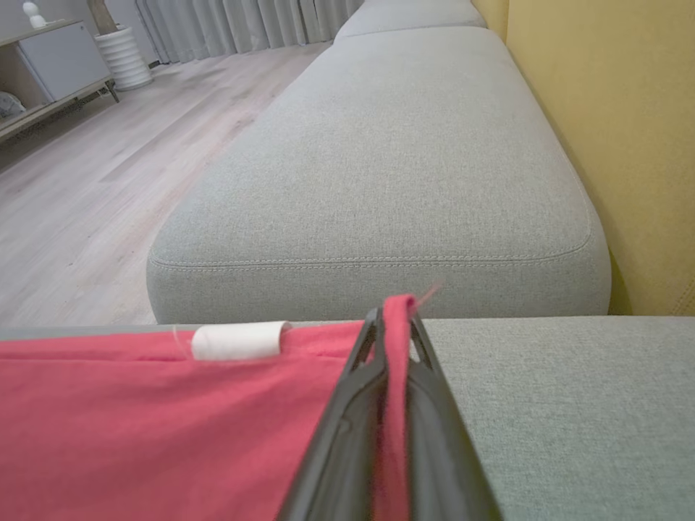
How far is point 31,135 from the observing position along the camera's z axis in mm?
2338

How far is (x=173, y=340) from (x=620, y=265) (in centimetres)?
45.7

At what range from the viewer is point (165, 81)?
2.84m

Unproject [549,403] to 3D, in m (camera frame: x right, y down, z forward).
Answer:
(0.114, 0.081, 0.185)

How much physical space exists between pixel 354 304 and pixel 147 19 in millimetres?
3796

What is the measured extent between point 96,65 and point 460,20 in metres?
2.26

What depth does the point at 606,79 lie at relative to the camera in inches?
17.04

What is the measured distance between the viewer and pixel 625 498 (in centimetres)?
13.9

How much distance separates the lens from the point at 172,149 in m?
1.71

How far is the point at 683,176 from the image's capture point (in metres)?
0.29

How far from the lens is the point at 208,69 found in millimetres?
2909

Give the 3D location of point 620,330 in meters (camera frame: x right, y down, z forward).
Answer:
(0.193, 0.049, 0.229)

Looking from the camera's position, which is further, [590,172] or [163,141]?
[163,141]

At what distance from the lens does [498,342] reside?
23.4 centimetres

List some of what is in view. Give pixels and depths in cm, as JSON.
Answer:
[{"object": "white label", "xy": [237, 340], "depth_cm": 19.1}, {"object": "grey cushions", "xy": [395, 166], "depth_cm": 44.1}, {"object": "garment", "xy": [105, 427], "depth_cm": 17.3}]

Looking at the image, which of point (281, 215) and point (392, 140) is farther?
point (392, 140)

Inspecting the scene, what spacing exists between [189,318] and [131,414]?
0.28 meters

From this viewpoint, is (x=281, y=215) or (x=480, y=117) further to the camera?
(x=480, y=117)
